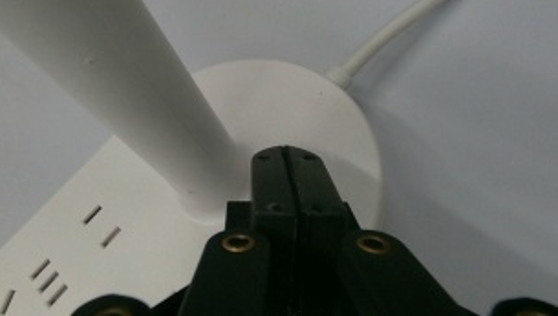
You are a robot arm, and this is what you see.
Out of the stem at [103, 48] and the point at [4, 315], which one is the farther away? The point at [4, 315]
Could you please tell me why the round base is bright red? The round base is actually white, not red.
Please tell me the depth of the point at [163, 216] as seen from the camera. 126 millimeters
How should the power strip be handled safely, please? Please keep the gripper's tips and any metal away from its slots, and avoid tugging on its cord.
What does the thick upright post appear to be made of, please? It appears to be made of smooth plastic.
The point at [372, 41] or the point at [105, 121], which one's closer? The point at [105, 121]
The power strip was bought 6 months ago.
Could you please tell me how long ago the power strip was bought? It was bought 6 months ago.
